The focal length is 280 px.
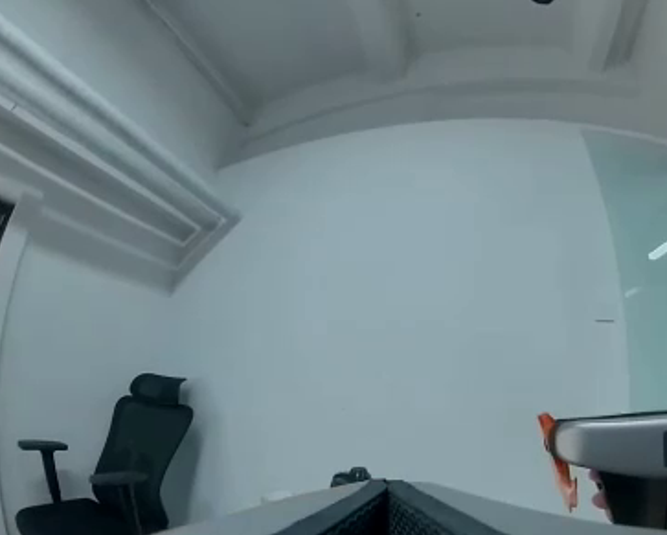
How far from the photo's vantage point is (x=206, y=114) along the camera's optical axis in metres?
2.056

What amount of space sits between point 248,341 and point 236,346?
0.295 feet

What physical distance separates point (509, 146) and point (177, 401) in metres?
2.132

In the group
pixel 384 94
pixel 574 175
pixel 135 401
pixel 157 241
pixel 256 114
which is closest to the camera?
pixel 574 175

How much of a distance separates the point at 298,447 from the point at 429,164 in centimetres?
150.2

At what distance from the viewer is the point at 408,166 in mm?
1426

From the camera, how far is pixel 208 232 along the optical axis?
73.39 inches

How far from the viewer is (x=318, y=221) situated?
149.9 cm

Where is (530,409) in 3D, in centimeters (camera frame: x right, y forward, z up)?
(71.9, 76.2, -49.1)

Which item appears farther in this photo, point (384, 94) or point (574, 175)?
point (384, 94)

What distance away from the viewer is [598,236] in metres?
0.910

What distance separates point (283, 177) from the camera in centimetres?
175.8

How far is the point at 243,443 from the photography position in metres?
1.176

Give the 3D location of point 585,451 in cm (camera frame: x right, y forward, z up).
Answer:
(13.3, 8.7, -9.1)

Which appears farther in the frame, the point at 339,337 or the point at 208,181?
the point at 208,181

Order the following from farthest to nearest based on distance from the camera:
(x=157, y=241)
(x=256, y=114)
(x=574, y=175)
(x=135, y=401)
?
(x=256, y=114), (x=157, y=241), (x=135, y=401), (x=574, y=175)

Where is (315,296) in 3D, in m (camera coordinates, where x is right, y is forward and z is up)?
(-0.088, 1.323, -0.136)

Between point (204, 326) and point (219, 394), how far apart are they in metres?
0.408

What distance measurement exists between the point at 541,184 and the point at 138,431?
2.321 m

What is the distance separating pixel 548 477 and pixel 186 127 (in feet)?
9.161

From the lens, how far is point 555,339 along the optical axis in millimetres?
828

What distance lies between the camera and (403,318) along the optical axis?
3.633 feet

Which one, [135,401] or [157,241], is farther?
[157,241]
